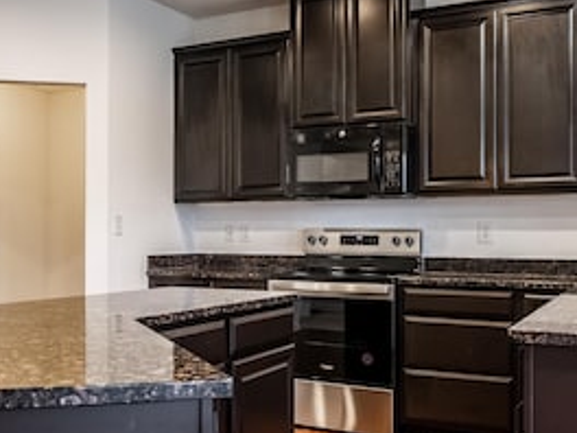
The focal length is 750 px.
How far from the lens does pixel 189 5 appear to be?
5153mm

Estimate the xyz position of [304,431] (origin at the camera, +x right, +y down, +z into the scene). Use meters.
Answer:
(0.08, 1.23, 4.31)

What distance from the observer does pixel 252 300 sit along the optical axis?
274 centimetres

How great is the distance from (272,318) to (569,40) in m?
2.32

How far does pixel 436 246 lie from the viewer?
188 inches

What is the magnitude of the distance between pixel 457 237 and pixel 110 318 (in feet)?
10.2

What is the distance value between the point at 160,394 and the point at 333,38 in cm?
376

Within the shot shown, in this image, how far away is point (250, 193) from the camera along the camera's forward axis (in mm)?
4949

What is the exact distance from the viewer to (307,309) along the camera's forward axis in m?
4.37

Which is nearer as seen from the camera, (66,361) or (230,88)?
(66,361)

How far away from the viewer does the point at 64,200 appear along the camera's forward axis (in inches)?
238

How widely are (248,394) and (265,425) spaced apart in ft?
0.63

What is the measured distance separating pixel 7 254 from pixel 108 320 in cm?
409

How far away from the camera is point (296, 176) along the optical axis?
4755mm

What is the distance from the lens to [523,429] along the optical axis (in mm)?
1936

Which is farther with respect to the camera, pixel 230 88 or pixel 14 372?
pixel 230 88

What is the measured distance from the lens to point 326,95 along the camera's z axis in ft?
15.1

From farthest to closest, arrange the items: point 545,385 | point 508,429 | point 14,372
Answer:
point 508,429 > point 545,385 > point 14,372

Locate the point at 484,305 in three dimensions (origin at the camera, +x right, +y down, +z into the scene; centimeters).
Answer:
(97, 46, 405)

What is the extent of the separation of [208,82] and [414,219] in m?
1.62

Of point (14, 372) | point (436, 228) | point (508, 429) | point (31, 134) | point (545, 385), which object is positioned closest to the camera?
point (14, 372)

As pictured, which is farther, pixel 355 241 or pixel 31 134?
pixel 31 134

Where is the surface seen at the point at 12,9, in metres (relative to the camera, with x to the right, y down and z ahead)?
(-1.65, -1.24, 4.27)
